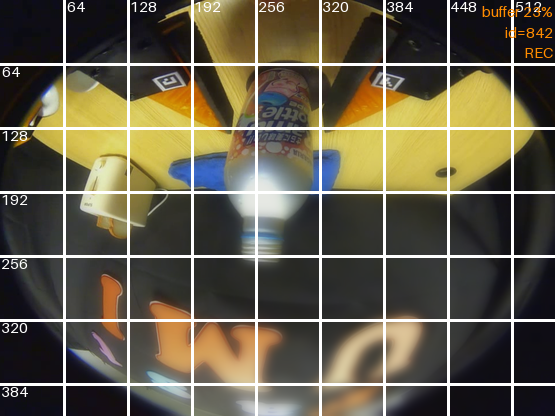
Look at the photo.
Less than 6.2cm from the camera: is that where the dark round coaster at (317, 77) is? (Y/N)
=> N
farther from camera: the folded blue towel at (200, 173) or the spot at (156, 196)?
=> the spot at (156, 196)
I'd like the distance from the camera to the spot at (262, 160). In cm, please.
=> 9.0cm
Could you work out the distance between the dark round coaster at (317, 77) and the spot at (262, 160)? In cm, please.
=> 13.1cm
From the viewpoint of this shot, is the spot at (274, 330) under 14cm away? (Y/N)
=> N
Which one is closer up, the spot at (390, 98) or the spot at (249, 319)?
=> the spot at (390, 98)
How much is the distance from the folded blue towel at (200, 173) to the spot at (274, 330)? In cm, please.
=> 40.2cm
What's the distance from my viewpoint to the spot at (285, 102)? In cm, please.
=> 10.6cm
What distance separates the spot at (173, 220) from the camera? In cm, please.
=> 47.2cm
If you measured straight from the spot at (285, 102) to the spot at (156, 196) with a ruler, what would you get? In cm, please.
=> 58.3cm
